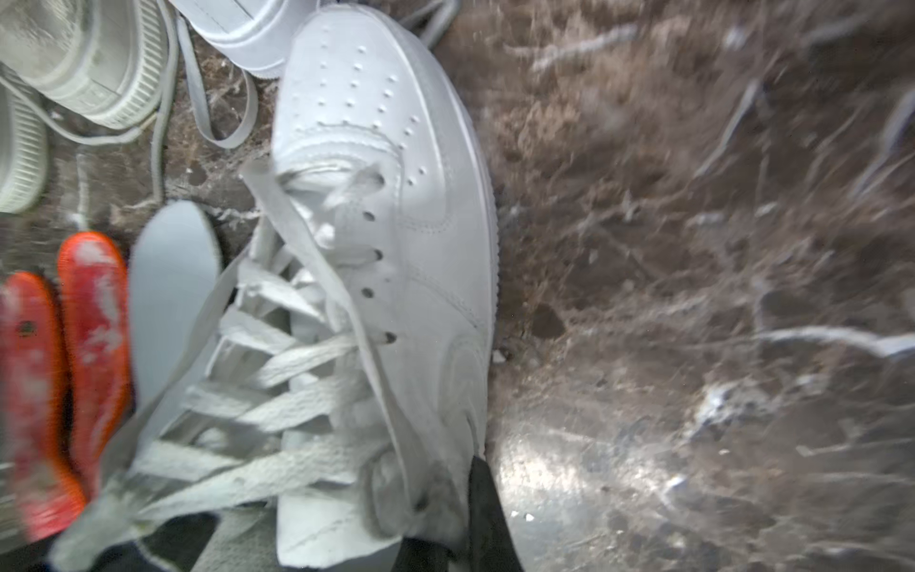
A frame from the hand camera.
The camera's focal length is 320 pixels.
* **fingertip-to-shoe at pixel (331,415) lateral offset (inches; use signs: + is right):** -1
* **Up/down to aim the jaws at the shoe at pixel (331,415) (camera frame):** up
